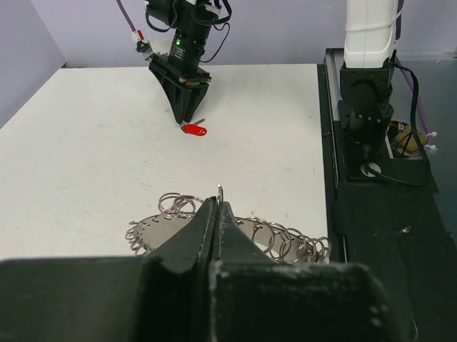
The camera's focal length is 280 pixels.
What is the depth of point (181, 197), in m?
0.439
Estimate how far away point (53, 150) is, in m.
0.559
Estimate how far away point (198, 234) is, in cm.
9.7
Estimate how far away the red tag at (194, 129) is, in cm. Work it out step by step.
Physical size ≈ 5.0 cm
Opposite edges: (183, 127), (207, 133)
Apparent size = sqrt((207 - 183)^2 + (133 - 127)^2) = 25 px
Depth = focal length * physical size / apparent size = 280 * 5.0 / 25 = 56.0 cm
